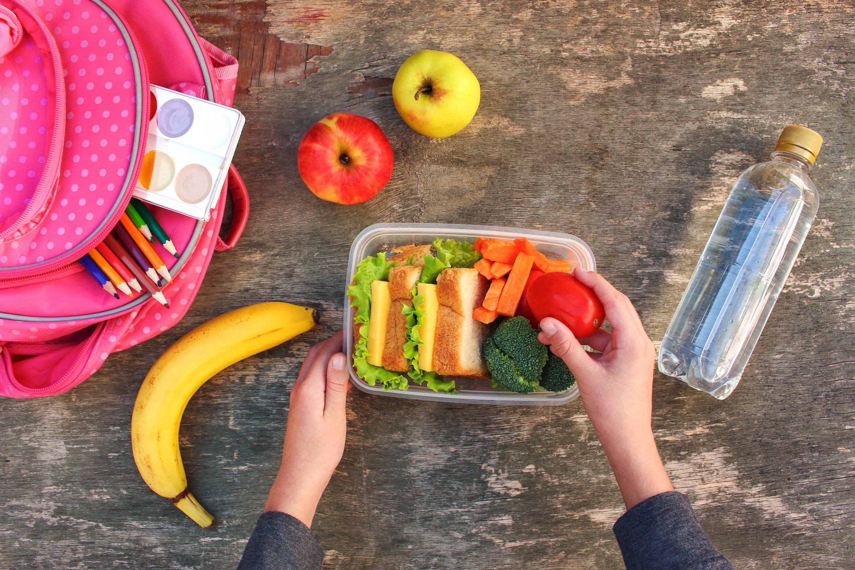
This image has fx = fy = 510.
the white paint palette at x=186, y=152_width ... 3.1 inches
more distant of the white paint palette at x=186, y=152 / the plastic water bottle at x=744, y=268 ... the plastic water bottle
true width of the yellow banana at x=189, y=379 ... 1.5 inches
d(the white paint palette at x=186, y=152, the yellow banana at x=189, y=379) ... 6.9 inches
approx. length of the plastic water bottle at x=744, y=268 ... 9.2 inches
